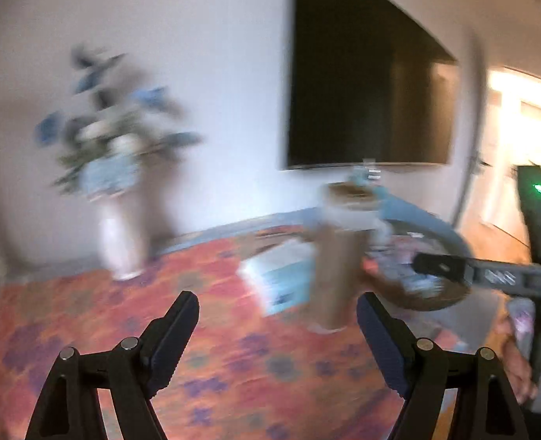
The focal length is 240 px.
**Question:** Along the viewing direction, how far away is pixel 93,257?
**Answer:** Roughly 16.8 in.

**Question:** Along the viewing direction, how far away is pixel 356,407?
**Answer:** Roughly 7.9 in.

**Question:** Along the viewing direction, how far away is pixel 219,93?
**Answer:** Roughly 18.0 in.

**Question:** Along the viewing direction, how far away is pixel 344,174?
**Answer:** Roughly 28.7 in.

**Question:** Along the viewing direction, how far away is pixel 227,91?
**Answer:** Roughly 18.2 in.

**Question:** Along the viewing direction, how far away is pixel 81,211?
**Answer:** Roughly 15.7 in.

